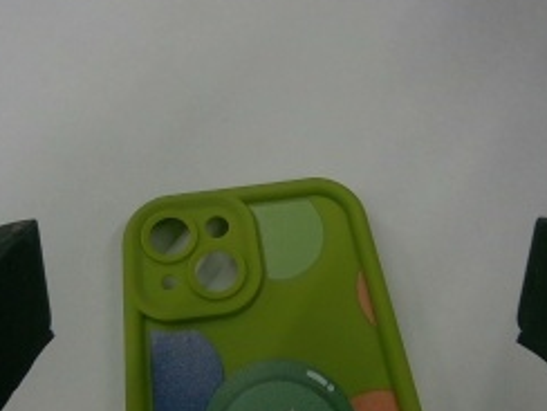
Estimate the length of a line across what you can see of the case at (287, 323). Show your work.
Physical size ≈ 7.6 cm
Endpoints: (124, 323), (395, 323)
Size in the image = 395 − 124 = 271 px
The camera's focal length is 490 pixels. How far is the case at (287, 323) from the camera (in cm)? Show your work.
Distance = focal length × physical size ÷ size in the image = 490 × 7.6 ÷ 271 = 13.7 cm
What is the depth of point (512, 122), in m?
0.189
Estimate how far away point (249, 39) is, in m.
0.213
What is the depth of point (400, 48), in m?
0.209
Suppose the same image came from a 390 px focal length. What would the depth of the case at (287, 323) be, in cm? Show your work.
Distance = focal length × physical size ÷ size in the image = 390 × 7.6 ÷ 271 = 10.9 cm
